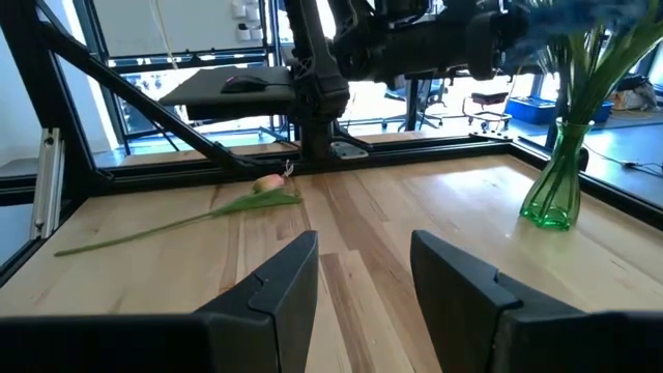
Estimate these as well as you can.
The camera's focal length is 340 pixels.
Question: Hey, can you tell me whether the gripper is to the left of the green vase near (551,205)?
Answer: yep

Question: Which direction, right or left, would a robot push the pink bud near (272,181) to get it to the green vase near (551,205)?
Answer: right

